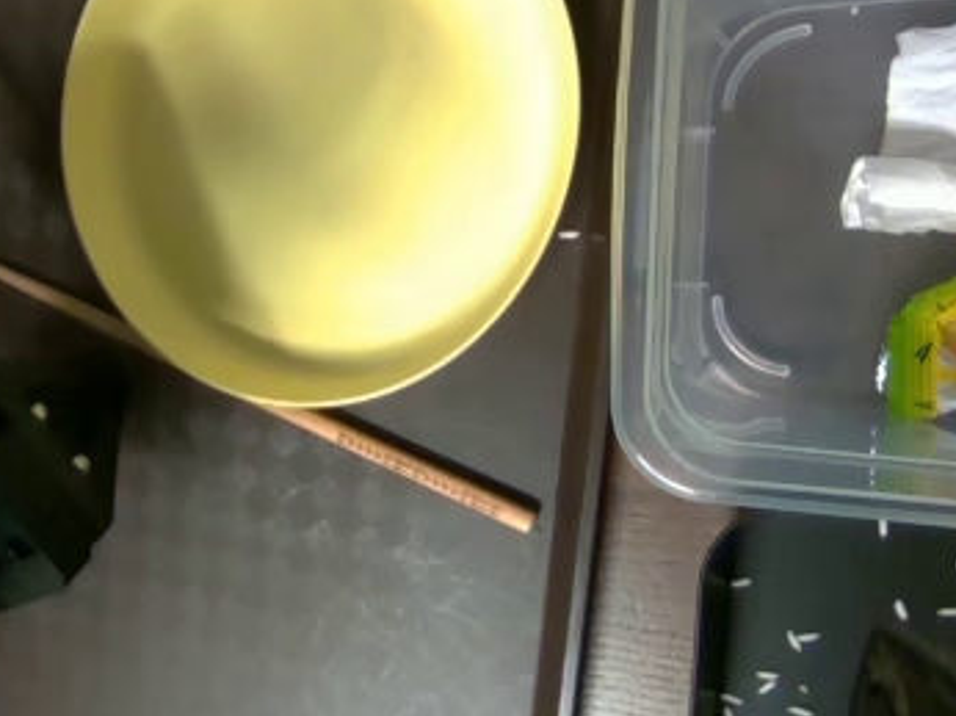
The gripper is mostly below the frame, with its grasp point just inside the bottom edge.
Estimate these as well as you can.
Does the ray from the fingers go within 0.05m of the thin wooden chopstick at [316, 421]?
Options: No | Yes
No

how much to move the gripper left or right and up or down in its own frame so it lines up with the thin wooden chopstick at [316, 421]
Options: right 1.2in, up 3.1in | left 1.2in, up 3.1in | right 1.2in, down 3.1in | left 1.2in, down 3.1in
left 1.2in, down 3.1in

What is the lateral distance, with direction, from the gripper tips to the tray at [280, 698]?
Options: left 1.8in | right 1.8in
left 1.8in

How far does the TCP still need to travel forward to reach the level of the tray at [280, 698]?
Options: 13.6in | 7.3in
7.3in

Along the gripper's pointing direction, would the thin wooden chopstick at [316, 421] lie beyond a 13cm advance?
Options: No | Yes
Yes

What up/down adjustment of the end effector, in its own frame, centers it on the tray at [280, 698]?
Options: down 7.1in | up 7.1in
down 7.1in

